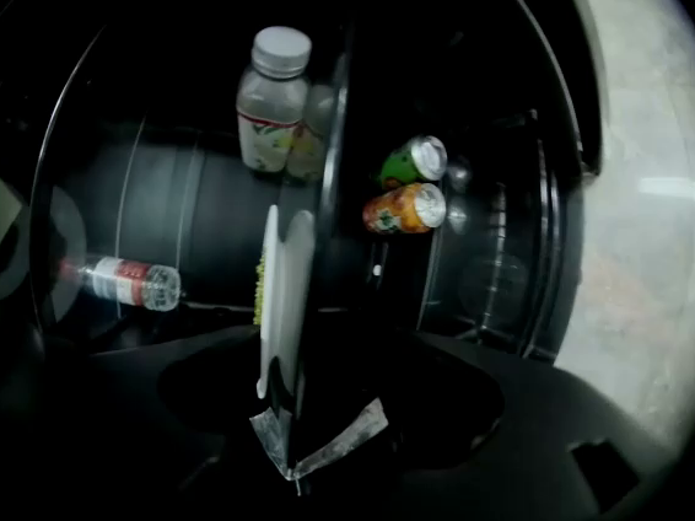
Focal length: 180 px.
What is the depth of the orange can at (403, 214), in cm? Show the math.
Actual size: about 5.7 cm
Edges: (403, 186), (404, 233)
Size in pixels = sqrt((404 - 403)^2 + (233 - 186)^2) = 47 px
Distance = focal length * actual size / size in pixels = 180 * 5.7 / 47 = 21.8 cm
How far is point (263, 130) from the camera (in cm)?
15.7
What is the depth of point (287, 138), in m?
0.173
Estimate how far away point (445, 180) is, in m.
0.218
